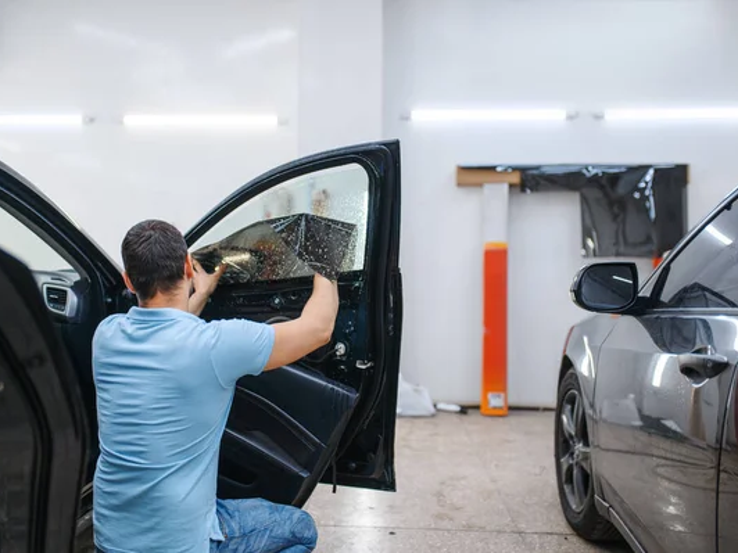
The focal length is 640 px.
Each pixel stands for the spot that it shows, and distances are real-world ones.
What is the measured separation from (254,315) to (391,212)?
2.11 ft

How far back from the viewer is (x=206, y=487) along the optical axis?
5.20ft

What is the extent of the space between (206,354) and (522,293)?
16.7 feet

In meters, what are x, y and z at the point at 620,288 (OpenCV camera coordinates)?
(0.92, 0.05, 2.38)

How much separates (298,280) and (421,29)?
15.2ft

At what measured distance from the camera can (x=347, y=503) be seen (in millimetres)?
3598

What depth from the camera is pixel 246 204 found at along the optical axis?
2.36m

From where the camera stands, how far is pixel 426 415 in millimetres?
5863

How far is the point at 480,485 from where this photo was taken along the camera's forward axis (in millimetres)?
3927

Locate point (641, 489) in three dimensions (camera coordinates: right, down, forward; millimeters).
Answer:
(874, 685, 2092)

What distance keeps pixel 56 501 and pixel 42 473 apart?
0.22 ft

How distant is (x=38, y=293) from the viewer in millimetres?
1075

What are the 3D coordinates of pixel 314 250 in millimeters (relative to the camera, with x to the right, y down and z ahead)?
(-191, -92, 2238)

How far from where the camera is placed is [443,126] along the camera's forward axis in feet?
20.5

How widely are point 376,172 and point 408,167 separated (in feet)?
13.4

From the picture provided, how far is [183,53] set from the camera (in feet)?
20.6

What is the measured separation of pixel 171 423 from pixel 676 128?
6.01 meters

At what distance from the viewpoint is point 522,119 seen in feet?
20.4
